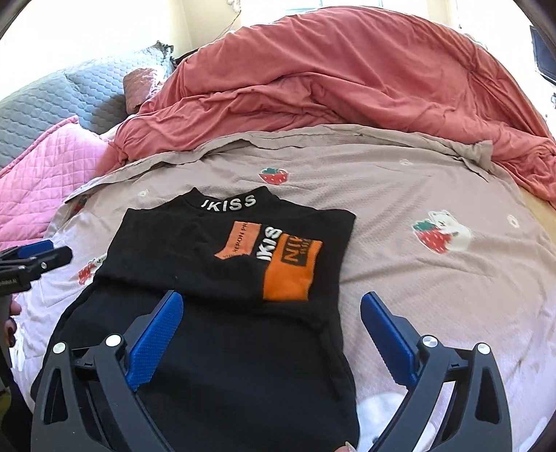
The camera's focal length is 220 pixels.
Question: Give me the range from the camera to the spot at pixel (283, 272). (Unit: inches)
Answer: Roughly 9.5 in.

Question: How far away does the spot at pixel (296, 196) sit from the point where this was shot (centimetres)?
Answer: Roughly 36.0 cm.

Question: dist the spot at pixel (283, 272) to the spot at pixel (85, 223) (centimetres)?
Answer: Roughly 51.2 cm.

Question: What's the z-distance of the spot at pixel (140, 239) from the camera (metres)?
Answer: Roughly 0.301 m.

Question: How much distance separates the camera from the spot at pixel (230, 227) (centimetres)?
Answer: Roughly 30.9 cm.

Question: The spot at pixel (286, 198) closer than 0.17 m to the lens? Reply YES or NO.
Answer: NO.

